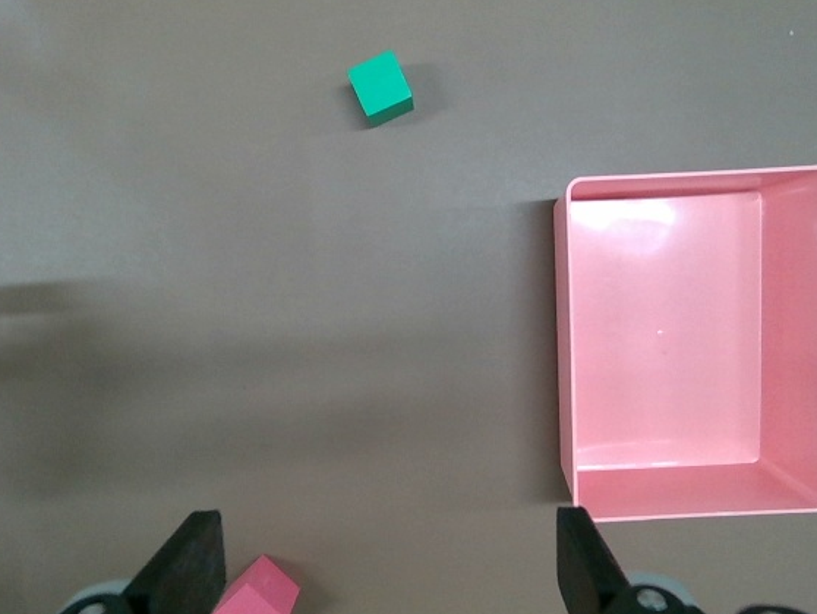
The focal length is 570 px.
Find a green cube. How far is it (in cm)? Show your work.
Location: (377, 79)
Edge pixels: (369, 60), (395, 117)
Size in pixels = √((395 - 369)² + (117 - 60)²) = 63 px
Real size ≈ 6.0 cm
Depth = focal length · real size / size in pixels = 570 · 6.0 / 63 = 54.3 cm
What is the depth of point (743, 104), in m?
0.591
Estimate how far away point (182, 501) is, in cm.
64.1
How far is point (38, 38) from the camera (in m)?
0.594
